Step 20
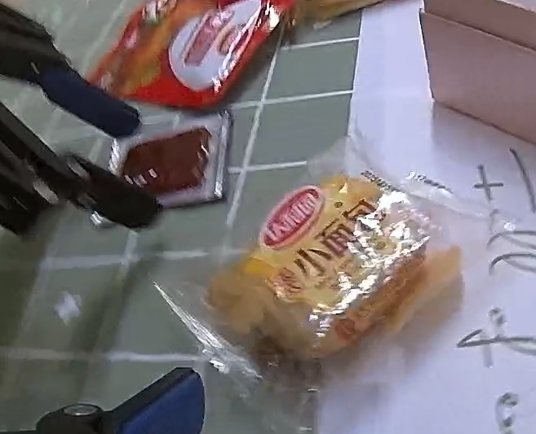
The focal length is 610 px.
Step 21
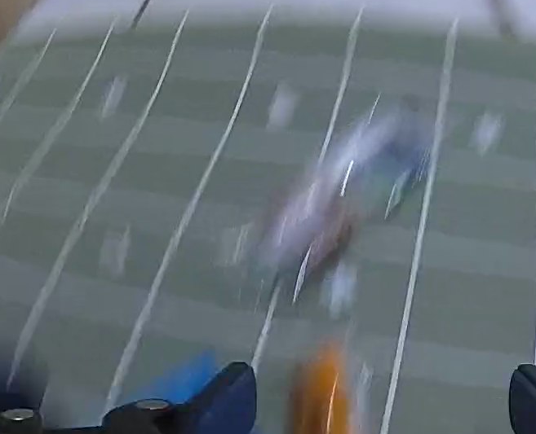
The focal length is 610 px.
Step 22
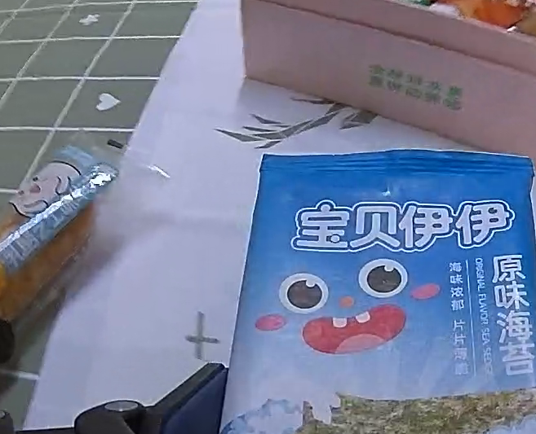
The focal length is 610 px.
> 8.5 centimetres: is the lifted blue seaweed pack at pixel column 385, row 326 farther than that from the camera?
Yes
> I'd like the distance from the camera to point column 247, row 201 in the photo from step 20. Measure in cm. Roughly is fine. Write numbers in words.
Twenty-eight centimetres
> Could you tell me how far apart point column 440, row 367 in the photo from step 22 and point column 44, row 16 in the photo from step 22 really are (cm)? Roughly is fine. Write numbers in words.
Thirty-eight centimetres
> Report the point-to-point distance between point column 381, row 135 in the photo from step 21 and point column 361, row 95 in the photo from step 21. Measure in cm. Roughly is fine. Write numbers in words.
Three centimetres
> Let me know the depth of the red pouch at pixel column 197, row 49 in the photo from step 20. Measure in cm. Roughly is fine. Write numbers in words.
Thirty-five centimetres
